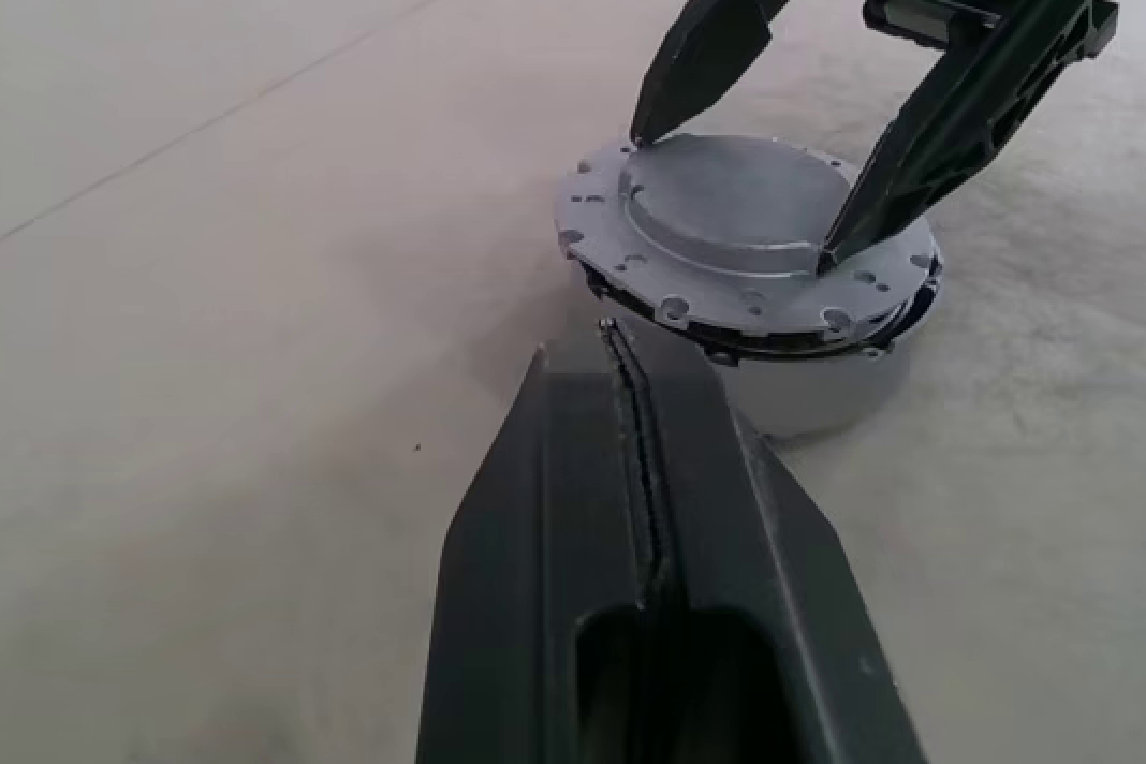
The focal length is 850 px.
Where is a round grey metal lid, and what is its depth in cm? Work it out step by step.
Position in the image: (700, 226)
Edge pixels: (559, 201), (929, 276)
Apparent span = sqrt((929 - 559)**2 + (276 - 201)**2) = 378 px
True span ~ 9.0 cm
Depth = focal length * true span / apparent span = 850 * 9.0 / 378 = 20.2 cm
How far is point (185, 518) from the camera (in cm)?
17.7
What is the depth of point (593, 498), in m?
0.063
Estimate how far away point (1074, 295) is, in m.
0.234
